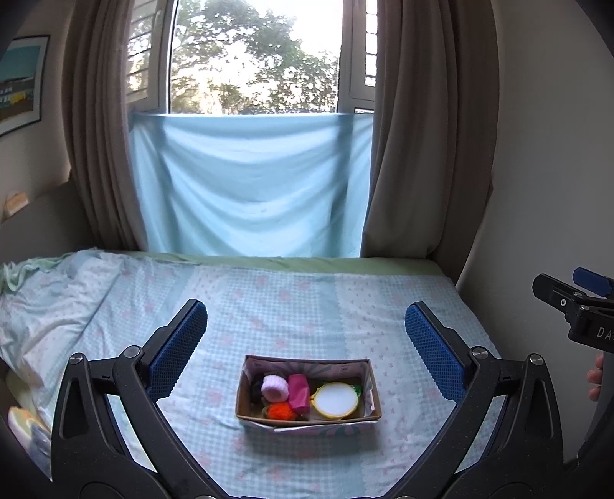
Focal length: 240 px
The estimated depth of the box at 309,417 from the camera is 18.1 inches.
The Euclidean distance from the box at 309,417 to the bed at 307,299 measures 17.2 inches.
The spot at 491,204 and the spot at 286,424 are 44.3 inches apart.
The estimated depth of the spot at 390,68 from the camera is 27.0 inches.
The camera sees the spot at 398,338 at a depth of 26.8 inches.
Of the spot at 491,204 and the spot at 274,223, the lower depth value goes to the spot at 491,204.
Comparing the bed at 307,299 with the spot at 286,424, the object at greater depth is the bed at 307,299.
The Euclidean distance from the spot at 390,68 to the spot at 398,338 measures 37.8 inches.
